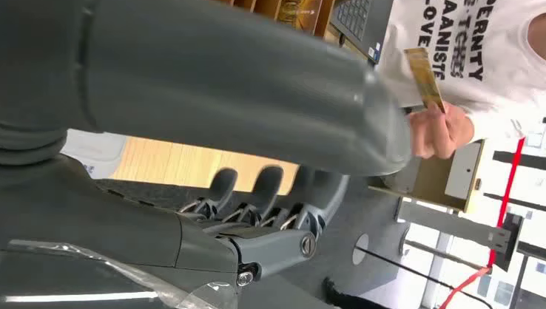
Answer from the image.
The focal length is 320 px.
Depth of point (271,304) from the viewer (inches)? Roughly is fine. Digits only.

44

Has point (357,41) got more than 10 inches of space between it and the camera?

Yes

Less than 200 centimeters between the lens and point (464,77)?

Yes

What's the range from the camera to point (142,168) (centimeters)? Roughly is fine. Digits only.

37

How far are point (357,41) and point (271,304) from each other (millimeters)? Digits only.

902

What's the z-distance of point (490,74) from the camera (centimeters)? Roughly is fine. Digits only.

73

